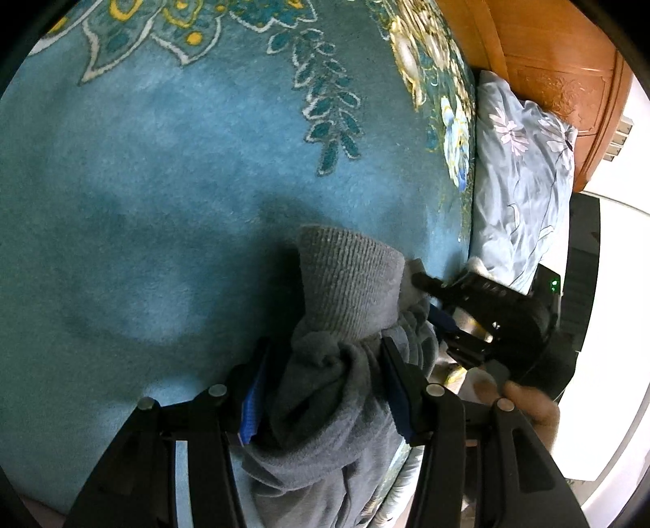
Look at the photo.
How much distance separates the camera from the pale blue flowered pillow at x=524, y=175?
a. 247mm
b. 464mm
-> b
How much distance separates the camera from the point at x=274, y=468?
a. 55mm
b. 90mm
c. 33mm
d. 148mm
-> b
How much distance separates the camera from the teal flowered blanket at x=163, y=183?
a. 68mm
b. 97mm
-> a
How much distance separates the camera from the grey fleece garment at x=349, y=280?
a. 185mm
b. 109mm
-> b
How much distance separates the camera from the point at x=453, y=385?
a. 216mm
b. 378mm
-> b
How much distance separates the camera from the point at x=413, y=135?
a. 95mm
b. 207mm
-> b
